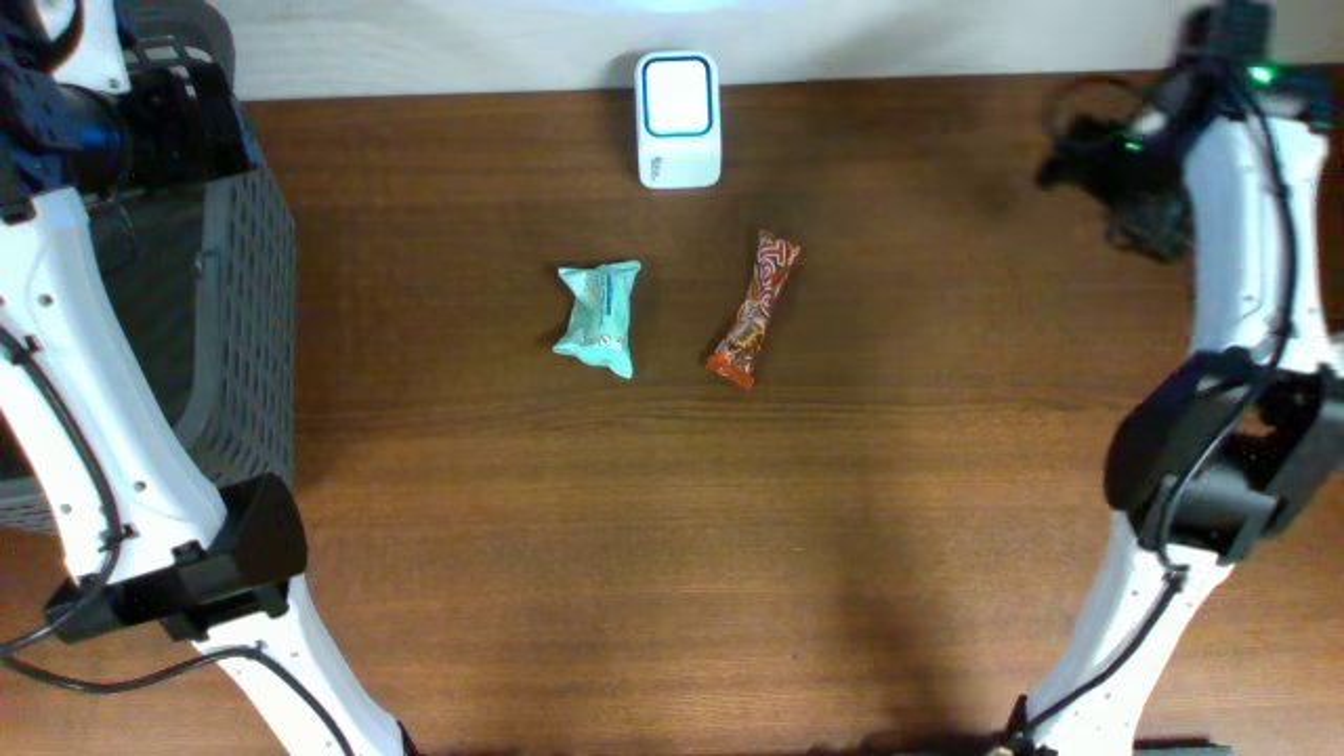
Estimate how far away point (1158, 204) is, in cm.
76.4
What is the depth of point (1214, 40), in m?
0.68
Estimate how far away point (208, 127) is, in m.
0.58
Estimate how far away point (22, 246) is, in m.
0.41
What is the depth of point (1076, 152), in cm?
81.7
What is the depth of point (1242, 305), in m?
0.54
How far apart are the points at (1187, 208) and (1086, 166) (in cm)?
9.0
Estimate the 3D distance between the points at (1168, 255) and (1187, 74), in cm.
21.4
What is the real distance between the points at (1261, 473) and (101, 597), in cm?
62.2
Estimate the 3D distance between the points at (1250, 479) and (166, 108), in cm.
66.6
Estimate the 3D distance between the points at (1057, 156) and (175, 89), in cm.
67.0
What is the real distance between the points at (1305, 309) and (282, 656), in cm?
62.6
